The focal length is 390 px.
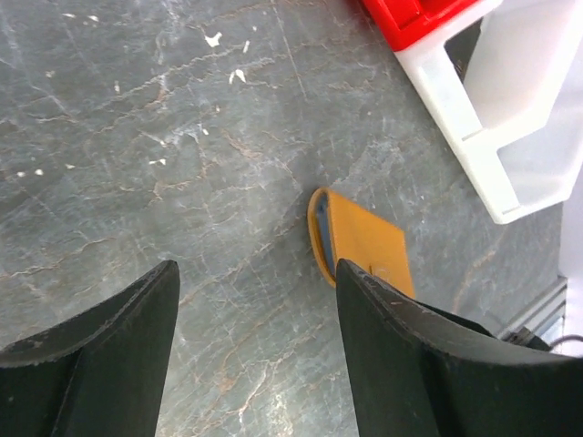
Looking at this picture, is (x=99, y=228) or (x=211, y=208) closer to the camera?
(x=99, y=228)

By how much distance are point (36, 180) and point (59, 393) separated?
14.7cm

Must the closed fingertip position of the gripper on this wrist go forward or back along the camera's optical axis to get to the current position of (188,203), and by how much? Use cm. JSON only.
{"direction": "forward", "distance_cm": 7.5}

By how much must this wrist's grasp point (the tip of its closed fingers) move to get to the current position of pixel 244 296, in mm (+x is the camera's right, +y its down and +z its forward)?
(-18, 32, 110)

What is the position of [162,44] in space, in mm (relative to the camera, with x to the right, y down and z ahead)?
(-68, -92, 202)

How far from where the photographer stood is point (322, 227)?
0.278 m

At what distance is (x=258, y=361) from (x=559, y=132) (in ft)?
1.305

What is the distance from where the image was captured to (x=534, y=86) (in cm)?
34.0

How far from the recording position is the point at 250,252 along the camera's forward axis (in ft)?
0.844

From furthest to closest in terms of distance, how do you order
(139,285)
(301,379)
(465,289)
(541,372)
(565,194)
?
(465,289) → (565,194) → (301,379) → (139,285) → (541,372)

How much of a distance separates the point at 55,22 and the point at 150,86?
50 mm

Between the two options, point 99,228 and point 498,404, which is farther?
point 99,228

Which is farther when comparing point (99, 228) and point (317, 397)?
point (317, 397)

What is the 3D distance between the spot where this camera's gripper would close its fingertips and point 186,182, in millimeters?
95

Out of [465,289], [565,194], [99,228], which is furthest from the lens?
[465,289]

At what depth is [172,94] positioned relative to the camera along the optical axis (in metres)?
0.209

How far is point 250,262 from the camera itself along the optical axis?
25.8 centimetres

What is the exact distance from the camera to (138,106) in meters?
0.198

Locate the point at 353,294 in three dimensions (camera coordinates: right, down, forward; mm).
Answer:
(18, 23, 120)

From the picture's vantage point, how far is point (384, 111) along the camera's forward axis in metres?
0.329

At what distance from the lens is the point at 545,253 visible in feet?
2.047

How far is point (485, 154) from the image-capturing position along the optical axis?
0.361m

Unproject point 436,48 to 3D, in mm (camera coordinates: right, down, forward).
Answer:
(102, -120, 285)

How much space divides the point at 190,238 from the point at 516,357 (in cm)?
19.0

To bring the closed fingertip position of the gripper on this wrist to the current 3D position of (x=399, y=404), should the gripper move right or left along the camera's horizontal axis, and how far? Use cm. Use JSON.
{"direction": "right", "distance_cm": 3.6}

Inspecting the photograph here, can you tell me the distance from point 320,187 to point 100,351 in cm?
22.8

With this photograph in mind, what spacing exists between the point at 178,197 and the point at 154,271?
9.8cm
